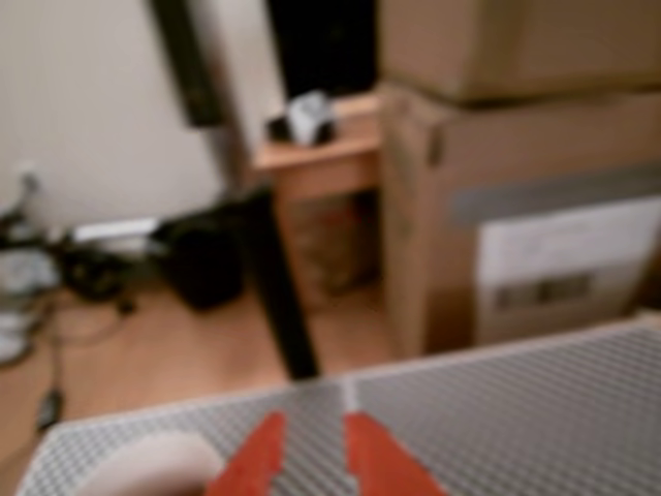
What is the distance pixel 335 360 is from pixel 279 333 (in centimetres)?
67.4

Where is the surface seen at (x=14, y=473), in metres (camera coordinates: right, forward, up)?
(-0.719, 0.791, -0.506)

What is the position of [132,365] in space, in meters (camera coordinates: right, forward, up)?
(-0.553, 1.017, -0.317)

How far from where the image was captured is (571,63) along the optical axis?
0.33m

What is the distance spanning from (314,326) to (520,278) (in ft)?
2.24

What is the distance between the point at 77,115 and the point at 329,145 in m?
0.78

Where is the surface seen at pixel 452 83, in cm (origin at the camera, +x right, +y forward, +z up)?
(12.3, 35.5, 16.8)

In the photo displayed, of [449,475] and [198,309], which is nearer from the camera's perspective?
[449,475]

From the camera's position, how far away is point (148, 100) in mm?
1050

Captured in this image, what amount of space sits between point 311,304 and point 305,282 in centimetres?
8.0

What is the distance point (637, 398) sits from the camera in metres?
0.26

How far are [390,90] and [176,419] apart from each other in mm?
518

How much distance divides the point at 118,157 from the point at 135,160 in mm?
52

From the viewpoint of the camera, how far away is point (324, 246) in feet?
3.42

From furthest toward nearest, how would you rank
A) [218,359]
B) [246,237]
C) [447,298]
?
[218,359] > [447,298] > [246,237]

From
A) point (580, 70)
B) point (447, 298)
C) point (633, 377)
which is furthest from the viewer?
point (447, 298)

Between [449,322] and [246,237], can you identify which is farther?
[449,322]

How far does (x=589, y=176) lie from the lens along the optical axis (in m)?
0.39

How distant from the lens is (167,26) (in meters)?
0.16

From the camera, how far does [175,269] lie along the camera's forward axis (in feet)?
3.49

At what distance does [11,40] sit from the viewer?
93.5 cm

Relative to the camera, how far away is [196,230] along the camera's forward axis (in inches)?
45.71
